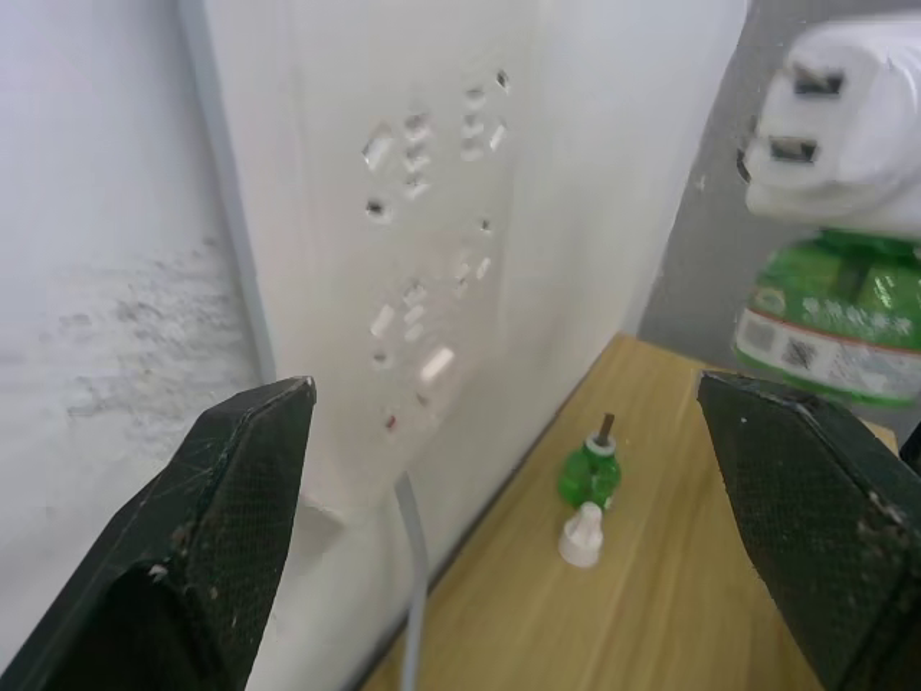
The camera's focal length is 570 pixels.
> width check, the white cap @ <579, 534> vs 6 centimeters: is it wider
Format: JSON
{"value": false}
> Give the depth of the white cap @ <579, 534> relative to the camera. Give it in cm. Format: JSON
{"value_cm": 36.5}
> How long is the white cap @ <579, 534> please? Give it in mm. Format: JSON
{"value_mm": 38}
